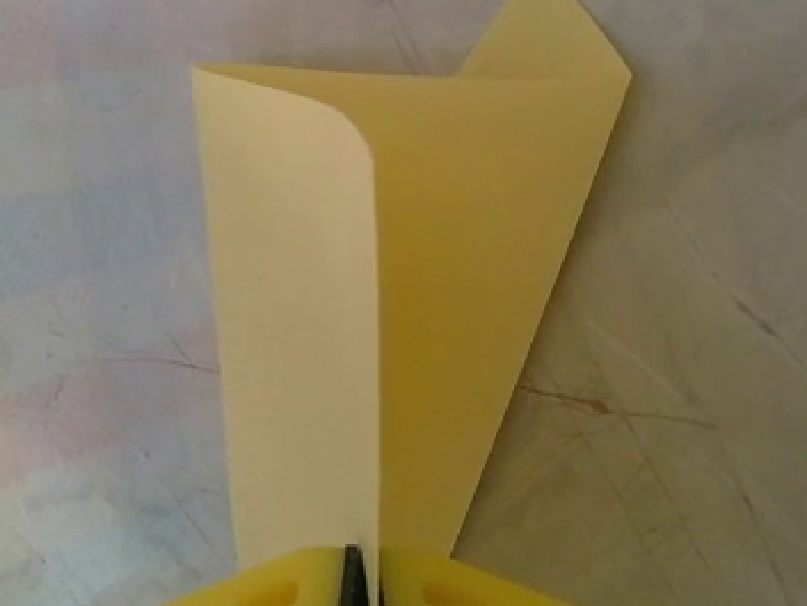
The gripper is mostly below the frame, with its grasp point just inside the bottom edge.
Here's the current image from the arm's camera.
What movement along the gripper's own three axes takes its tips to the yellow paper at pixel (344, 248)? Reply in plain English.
0 cm left, 2 cm up and 5 cm forward in the hand's frame.

